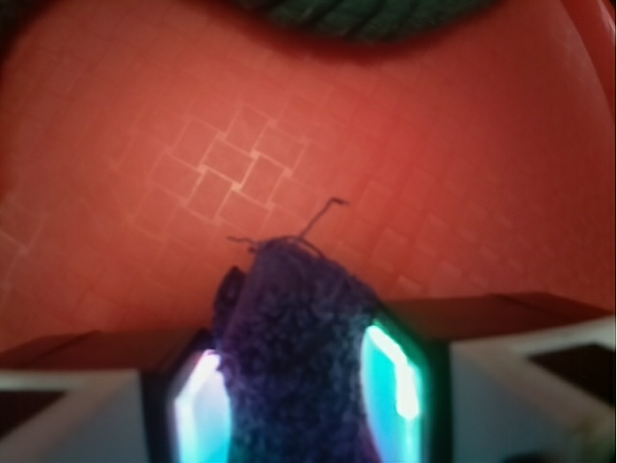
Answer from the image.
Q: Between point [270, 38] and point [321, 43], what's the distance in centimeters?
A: 1.3 cm
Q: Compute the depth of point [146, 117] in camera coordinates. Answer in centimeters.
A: 7.0 cm
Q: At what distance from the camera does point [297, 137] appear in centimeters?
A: 7.5 cm
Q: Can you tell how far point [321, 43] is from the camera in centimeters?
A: 7.7 cm
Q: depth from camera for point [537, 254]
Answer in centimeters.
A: 8.3 cm
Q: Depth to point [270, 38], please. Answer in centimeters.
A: 7.5 cm
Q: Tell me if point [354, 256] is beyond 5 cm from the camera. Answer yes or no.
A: Yes
